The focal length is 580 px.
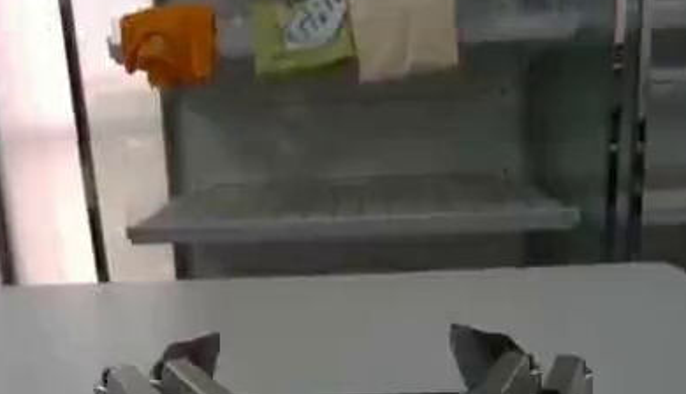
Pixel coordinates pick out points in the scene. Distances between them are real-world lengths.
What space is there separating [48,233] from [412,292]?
5.420 ft

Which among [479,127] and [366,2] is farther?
[479,127]

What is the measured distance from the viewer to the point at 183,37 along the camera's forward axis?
3.650 feet

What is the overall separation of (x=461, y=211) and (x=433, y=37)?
342 millimetres

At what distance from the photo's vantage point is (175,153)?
1.54 meters

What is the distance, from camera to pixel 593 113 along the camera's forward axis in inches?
43.25

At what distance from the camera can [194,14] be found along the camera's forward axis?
1124 mm

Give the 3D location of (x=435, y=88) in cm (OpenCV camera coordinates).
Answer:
(23.1, -27.0, 148.6)

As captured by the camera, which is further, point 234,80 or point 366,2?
point 234,80

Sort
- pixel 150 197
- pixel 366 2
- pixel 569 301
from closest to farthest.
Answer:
pixel 569 301 < pixel 366 2 < pixel 150 197

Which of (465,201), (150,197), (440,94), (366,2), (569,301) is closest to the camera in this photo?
(569,301)

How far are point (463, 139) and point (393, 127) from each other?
0.597 ft

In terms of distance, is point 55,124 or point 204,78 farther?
point 55,124

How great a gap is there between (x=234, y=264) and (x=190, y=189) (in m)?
0.23

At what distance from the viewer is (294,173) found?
154.2 cm

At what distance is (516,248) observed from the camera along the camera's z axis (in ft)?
4.97

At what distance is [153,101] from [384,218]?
81.0 cm

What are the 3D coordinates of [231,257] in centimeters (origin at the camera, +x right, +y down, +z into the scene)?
(-30.1, 16.3, 155.2)

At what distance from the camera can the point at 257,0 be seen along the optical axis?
1.50m

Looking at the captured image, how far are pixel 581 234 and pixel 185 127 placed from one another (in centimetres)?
99.3

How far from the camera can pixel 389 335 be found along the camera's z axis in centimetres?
48.4

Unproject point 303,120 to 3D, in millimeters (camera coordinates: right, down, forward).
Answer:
(-104, -196, 1514)

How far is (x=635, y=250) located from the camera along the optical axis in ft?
3.47
